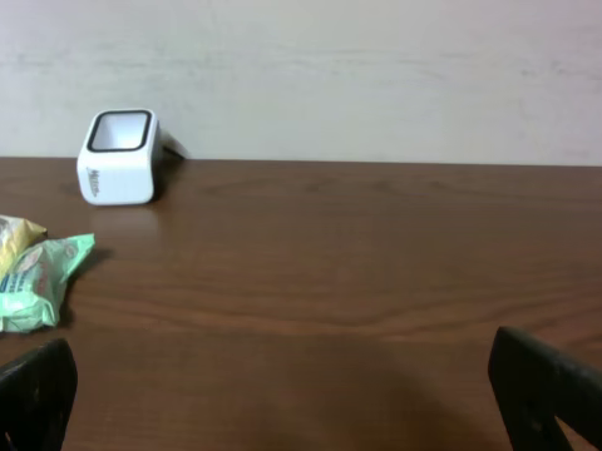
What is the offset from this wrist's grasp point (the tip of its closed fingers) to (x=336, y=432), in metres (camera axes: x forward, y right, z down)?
(0.156, 0.028, 0.093)

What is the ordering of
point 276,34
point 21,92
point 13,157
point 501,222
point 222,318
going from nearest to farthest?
point 222,318
point 501,222
point 276,34
point 21,92
point 13,157

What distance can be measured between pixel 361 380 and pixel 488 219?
0.275 meters

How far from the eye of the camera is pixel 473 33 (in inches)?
20.12

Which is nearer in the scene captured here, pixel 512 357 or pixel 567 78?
pixel 512 357

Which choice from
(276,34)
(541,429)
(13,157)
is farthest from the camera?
(13,157)

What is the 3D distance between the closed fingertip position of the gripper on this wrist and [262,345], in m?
0.222

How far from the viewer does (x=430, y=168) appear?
0.589 m

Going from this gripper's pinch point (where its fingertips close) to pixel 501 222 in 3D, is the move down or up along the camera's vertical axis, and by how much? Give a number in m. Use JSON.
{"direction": "up", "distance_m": 0.038}

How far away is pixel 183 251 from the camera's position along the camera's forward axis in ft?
1.346

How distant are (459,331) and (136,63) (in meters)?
0.508

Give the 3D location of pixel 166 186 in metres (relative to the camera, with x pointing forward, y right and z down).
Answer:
(0.536, -0.182, -0.053)

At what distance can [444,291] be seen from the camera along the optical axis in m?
0.366

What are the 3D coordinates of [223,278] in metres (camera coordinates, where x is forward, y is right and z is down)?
(0.374, -0.072, 0.049)

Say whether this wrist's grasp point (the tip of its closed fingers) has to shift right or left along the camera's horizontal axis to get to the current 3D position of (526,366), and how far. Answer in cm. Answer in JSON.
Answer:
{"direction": "right", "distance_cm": 5.1}

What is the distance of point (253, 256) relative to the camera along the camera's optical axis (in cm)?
40.4

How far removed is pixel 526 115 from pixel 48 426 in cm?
63.0

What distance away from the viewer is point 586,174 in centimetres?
57.7

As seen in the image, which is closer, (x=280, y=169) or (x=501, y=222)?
(x=501, y=222)

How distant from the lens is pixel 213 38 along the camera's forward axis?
518 mm

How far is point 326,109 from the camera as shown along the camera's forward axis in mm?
565

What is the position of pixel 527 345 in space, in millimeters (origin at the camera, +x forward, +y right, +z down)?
(84, 45, 24)

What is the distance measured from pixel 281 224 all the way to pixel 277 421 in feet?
0.773

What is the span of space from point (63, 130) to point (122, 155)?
21.0cm

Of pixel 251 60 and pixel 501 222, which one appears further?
pixel 251 60

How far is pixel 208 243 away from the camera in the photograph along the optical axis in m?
0.422

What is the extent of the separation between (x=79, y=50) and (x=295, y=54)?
29.3 centimetres
